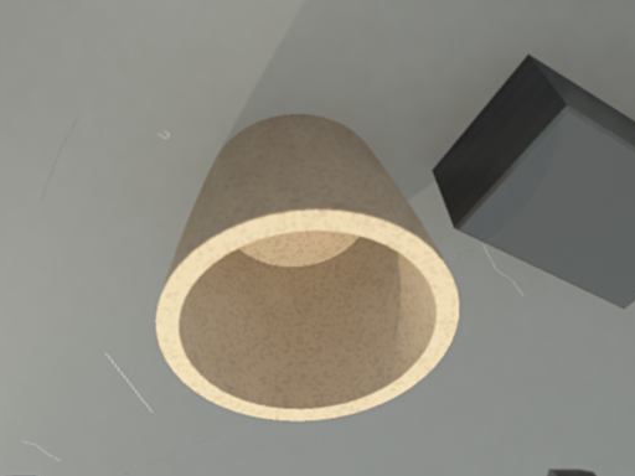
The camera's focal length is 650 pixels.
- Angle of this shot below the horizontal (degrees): 51 deg
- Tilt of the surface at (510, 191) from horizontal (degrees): 0 deg
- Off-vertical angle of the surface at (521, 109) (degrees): 0 deg
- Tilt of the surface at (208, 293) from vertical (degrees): 10 deg
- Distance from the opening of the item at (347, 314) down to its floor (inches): 1.8in
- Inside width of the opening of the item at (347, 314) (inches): 2.2in
